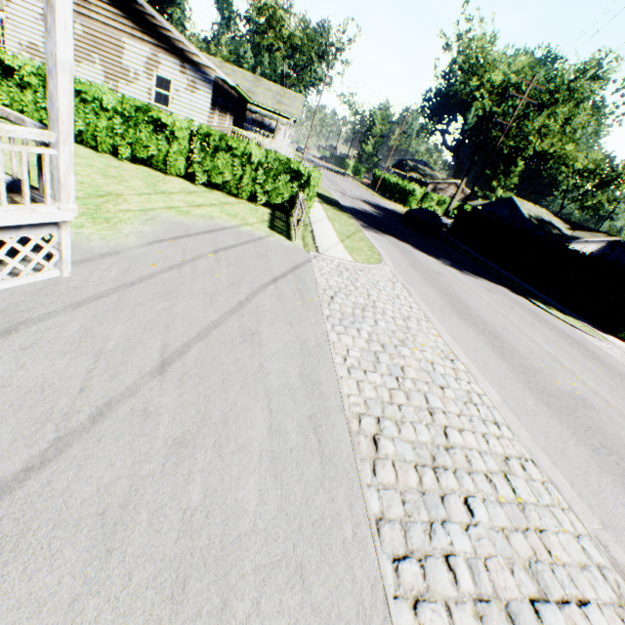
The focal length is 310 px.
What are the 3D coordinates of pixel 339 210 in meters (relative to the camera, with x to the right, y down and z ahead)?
(1.74, -6.61, 20.23)

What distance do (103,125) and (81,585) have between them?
48.0 feet

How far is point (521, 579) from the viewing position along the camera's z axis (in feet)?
10.5

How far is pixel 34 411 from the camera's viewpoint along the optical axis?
3047 millimetres

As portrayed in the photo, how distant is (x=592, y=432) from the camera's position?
6461 mm

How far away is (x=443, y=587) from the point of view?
114 inches

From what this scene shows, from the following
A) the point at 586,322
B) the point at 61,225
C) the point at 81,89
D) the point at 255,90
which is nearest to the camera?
the point at 61,225

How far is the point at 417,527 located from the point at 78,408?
12.4 ft

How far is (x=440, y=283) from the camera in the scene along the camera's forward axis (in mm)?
12977

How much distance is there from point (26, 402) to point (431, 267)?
15.2 metres

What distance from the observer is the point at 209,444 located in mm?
3369

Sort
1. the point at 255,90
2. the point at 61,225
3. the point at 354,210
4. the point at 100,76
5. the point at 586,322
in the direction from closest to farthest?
1. the point at 61,225
2. the point at 586,322
3. the point at 100,76
4. the point at 354,210
5. the point at 255,90

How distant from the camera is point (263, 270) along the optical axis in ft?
25.9

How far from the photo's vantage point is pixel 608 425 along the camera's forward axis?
7.00 metres

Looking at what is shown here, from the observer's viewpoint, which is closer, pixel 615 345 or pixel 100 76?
pixel 615 345

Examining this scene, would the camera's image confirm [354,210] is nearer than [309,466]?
No

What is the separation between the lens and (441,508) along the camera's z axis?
11.9ft

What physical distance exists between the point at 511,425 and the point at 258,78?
116 feet

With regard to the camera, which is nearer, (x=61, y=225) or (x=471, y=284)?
(x=61, y=225)

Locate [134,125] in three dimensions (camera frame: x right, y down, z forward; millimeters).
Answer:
(-6928, -7270, 12148)

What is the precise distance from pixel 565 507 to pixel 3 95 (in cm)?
1922

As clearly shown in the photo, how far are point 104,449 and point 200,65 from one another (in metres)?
21.2

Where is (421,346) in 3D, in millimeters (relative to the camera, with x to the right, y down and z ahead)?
(2462, 762, 7066)
